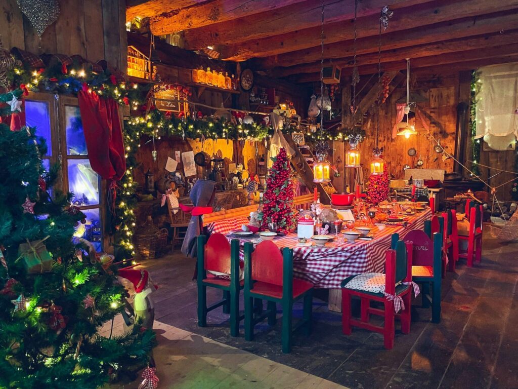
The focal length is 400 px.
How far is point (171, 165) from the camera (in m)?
6.64
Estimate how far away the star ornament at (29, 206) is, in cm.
193.6
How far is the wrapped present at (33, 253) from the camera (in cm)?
184.6
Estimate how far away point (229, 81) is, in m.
7.59
